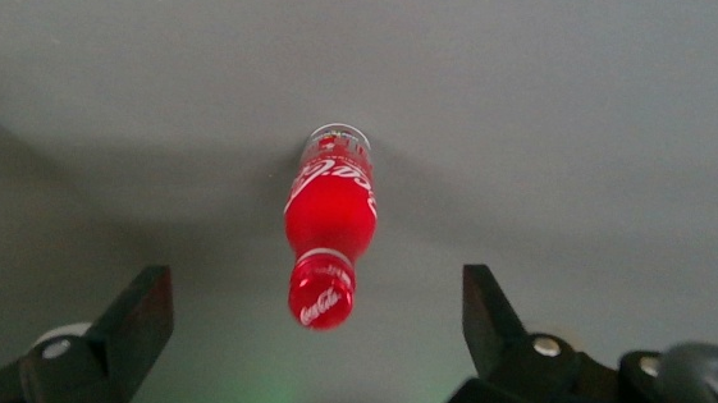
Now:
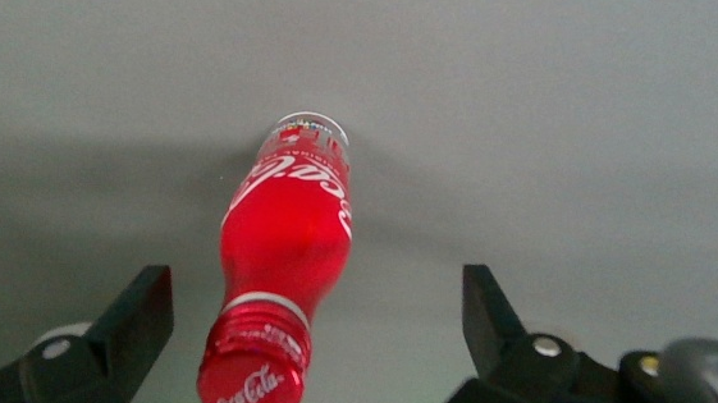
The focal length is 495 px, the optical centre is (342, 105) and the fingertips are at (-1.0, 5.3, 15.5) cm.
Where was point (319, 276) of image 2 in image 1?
[359, 239]
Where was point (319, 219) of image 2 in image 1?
[354, 204]
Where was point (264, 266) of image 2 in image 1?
[320, 234]
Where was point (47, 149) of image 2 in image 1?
[135, 153]
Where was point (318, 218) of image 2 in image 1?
[354, 203]
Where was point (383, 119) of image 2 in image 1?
[398, 128]
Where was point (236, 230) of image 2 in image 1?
[298, 212]
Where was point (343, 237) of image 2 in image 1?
[371, 217]
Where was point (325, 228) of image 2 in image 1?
[359, 210]
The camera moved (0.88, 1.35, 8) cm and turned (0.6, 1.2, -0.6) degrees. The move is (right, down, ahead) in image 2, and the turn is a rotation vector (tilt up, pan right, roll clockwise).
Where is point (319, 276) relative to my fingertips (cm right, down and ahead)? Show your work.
Same point in image 1: (359, 239)
Lens distortion: small
With the camera's turn undone = (359, 239) rotated by (-0.6, -1.2, 0.6) degrees = (347, 245)
Shift in y = 245 − 276 = -31 px
Pixels from centre = 245 − 105 = 140 px
Depth = (focal length × move down − pixels from centre × move ahead) / shift = (495 × 1.35 − 140 × 8) / (-31) = (668.25 − 1120) / (-31) = -451.75 / (-31) = 14.6 cm
Right of the camera = (x − centre x) × depth / focal length = (319 − 342) × 14.6 / 495 = -0.7 cm
Down from the camera = (y − centre y) × depth / focal length = (276 − 105) × 14.6 / 495 = 5.0 cm
Offset = (right, down, depth) − fingertips = (-0.7, 5.0, 14.6) − (-1.0, 5.3, 15.5) = (0.3, -0.3, -0.9) cm
Is that point where the fingertips would close? yes
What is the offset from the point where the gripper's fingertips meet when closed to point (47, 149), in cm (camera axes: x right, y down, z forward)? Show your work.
Same point in image 1: (135, 153)
Lens distortion: small
With the camera's turn undone = (135, 153) rotated by (-0.6, -1.2, 0.6) degrees = (122, 156)
Shift in x = 122 − 47 = 75 px
Pixels from centre = 122 − 342 = -220 px
Depth = (focal length × move right − pixels from centre × move ahead) / shift = (495 × 0.88 − (-220) × 8) / 75 = (435.6 − (-1760)) / 75 = 2195.6 / 75 = 29.3 cm
Right of the camera = (x − centre x) × depth / focal length = (47 − 342) × 29.3 / 495 = -17.5 cm
Down from the camera = (y − centre y) × depth / focal length = (149 − 105) × 29.3 / 495 = 2.6 cm
Offset = (right, down, depth) − fingertips = (-17.5, 2.6, 29.3) − (-1.0, 5.3, 15.5) = (-16.5, -2.7, 13.8) cm
Is that point where the fingertips would close? no
